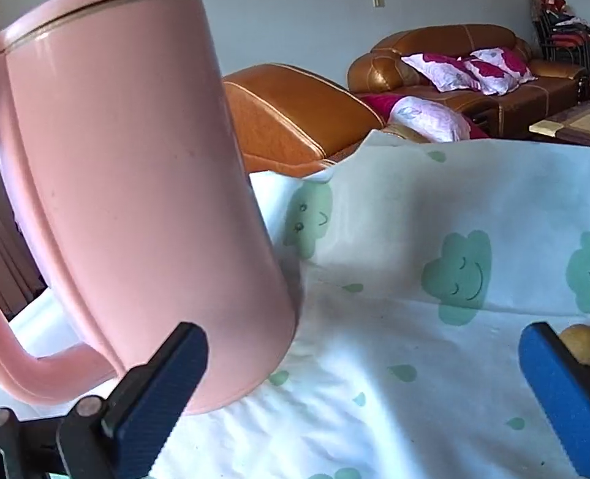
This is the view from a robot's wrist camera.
estimated depth of the spot at pixel 101,86 (cm): 12.1
distance from camera to the spot at pixel 469,59 (cm): 232.9
the spot at pixel 519,101 depth (cm): 193.5
the spot at pixel 318,407 z-depth (cm): 17.8
the spot at pixel 43,221 distance to camera (cm): 13.6
distance between the spot at pixel 43,221 and the spot at pixel 318,407 (cm): 15.6
